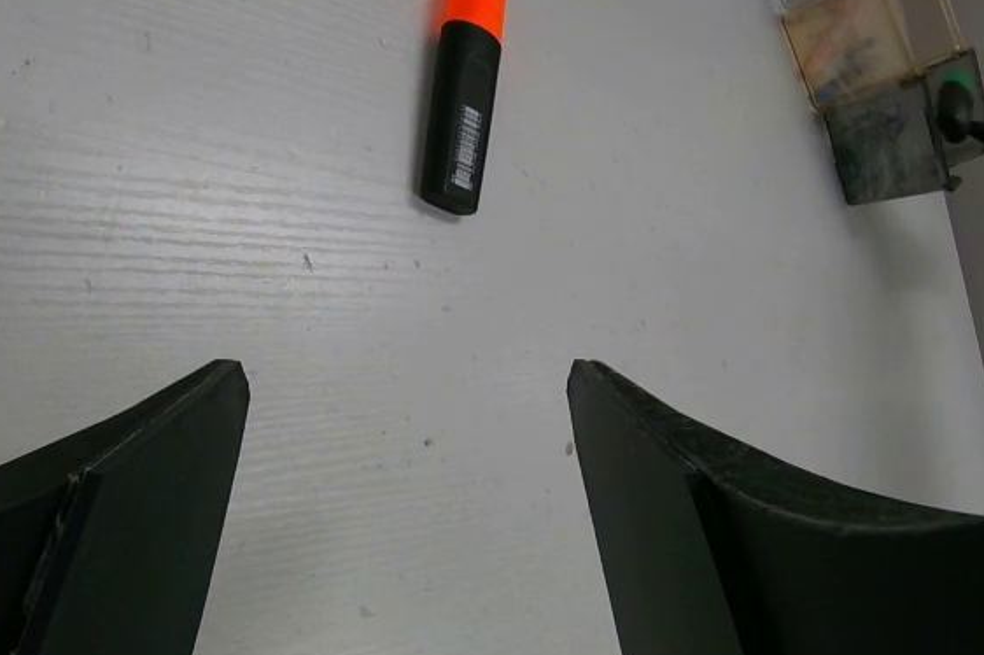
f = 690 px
With the gripper as reference, the orange-capped highlighter at (468, 60) sits to the right.
With the gripper as reference, the orange cap at (475, 0) sits to the right.
The camera is separated from the orange cap at (475, 0) by 26.7 cm.
